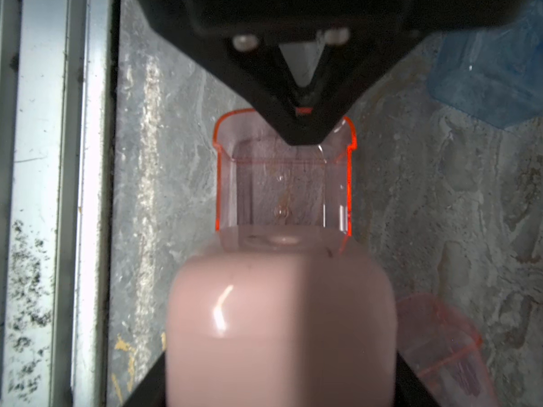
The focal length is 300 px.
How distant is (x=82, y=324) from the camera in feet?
0.462

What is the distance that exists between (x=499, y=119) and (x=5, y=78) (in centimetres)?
24.1

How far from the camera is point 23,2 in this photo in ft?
0.448

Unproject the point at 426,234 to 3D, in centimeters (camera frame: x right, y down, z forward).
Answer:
(7.8, 1.4, 15.2)

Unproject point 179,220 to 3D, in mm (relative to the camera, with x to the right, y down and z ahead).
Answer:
(-42, 6, 143)

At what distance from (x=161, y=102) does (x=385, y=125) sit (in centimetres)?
11.0

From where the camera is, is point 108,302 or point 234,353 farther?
point 108,302

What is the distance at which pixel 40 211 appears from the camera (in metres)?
0.139

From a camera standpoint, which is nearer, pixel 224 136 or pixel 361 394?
pixel 361 394

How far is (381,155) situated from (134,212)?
12.1 centimetres

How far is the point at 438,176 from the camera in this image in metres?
0.152

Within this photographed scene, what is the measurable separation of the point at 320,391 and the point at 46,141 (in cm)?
14.8

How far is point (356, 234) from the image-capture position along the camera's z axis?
149 millimetres

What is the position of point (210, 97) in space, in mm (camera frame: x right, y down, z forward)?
(-29, -48, 143)

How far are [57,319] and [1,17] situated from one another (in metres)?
0.129

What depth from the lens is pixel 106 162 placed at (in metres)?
0.141

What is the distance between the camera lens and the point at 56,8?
13.8 centimetres

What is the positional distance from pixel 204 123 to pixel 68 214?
0.071 m

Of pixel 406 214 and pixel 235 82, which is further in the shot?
pixel 406 214

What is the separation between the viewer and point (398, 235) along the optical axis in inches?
5.95

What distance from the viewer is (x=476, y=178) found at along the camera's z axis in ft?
0.504
